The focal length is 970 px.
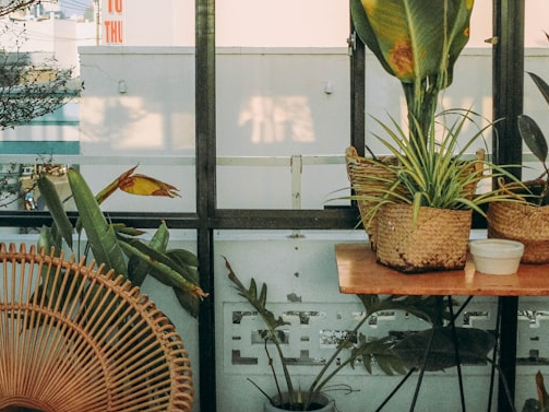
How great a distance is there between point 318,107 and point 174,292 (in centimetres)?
84

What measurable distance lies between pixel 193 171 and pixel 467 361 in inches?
46.8

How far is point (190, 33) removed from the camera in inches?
138

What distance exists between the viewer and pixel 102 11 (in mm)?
3473

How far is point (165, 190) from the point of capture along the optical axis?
324cm

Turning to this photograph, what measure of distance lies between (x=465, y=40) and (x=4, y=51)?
1.60 meters

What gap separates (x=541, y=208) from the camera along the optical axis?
3.01 metres

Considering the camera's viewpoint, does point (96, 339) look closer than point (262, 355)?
Yes

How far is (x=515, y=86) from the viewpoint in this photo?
137 inches

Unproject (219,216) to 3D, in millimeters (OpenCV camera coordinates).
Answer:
(-200, 39, 3590)

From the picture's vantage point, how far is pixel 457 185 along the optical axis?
2922 mm

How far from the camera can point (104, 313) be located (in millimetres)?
2791

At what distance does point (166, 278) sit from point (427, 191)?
0.86 meters

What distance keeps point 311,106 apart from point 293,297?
27.8 inches

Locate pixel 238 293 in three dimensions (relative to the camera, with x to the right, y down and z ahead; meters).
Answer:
(-0.13, 0.32, 3.60)

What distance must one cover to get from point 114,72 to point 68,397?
1257 millimetres

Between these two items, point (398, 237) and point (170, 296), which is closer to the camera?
point (398, 237)

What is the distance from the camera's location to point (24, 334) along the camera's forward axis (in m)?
2.81

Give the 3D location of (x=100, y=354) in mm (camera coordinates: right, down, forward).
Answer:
(-483, 412, 2768)

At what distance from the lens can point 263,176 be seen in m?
3.59

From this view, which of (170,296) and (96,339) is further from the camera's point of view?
(170,296)
